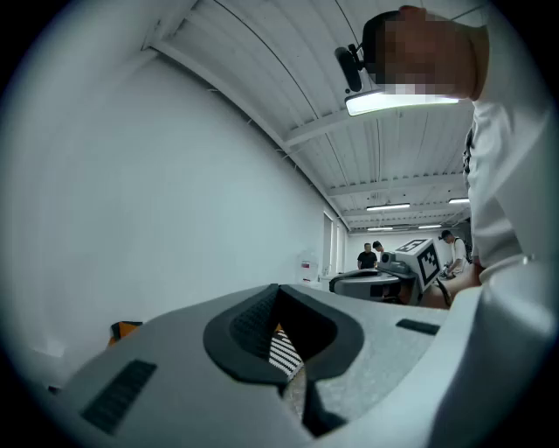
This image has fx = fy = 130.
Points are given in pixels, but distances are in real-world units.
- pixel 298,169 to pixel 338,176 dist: 2.9 feet
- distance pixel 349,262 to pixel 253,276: 13.5 feet
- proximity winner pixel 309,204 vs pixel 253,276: pixel 253,276
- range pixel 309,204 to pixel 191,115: 7.9 feet
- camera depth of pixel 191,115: 2.9 feet
